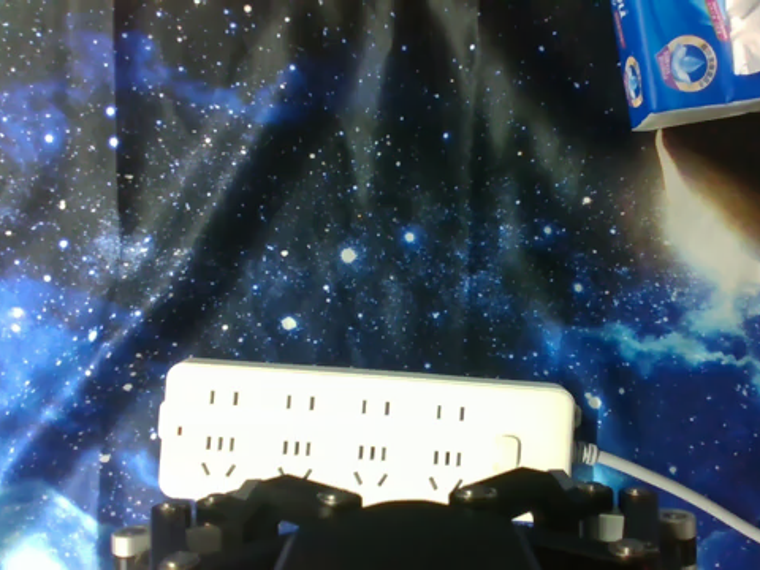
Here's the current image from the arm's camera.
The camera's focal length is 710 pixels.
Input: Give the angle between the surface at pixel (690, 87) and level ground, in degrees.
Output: approximately 3°
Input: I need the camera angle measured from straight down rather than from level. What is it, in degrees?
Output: approximately 2°
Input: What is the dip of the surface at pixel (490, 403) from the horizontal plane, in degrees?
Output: approximately 6°
